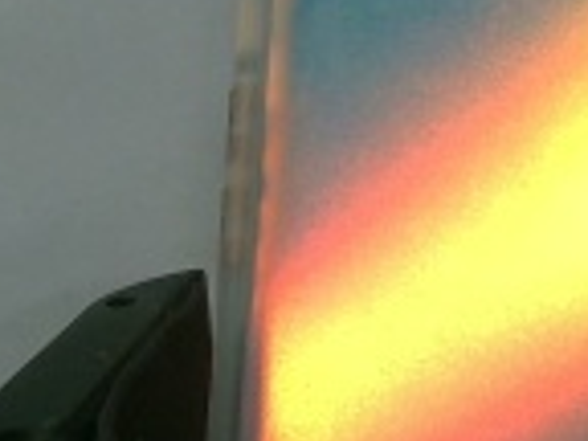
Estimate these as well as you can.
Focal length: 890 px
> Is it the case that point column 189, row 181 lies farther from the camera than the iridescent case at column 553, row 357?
Yes
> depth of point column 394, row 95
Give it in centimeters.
Approximately 9.9 cm
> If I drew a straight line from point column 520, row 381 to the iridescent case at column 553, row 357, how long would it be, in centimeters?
Approximately 0.4 cm
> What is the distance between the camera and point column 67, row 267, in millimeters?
Approximately 116 mm
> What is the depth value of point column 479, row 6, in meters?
Approximately 0.100 m
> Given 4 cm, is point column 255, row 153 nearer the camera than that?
No
